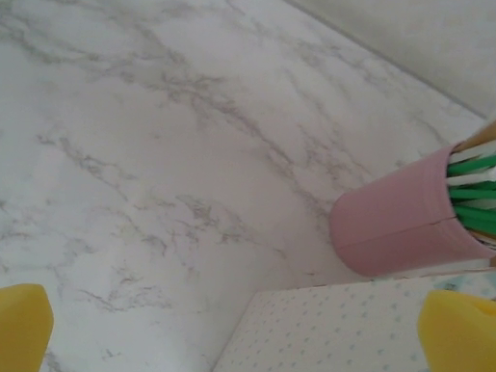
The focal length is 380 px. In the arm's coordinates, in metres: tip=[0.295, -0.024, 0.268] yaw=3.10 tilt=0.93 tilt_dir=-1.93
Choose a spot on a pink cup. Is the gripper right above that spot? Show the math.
Pink cup: at (397, 225)
Going straight down, the gripper lands at: (116, 322)
Error right in the image ≈ 0.229 m
Error up in the image ≈ 0.090 m
Image right, in the arm's axes = (cos(yaw), sin(yaw)) = (cos(3.10), sin(3.10)) = (-0.999, 0.042)
Image up, in the arm's axes = (-sin(yaw), cos(yaw)) = (-0.042, -0.999)
Move = error right × image right + error up × image up = 0.229 × (-0.999, 0.042) + 0.090 × (-0.042, -0.999) = (-0.233, -0.080) m
Target = tip + move = (0.295, -0.024) + (-0.233, -0.080) = (0.062, -0.104) m
Length of the move = √((-0.233)² + (-0.080)²) = 0.246 m
Lined up (within 0.02 m)? 0.246 ≥ 0.02, so no
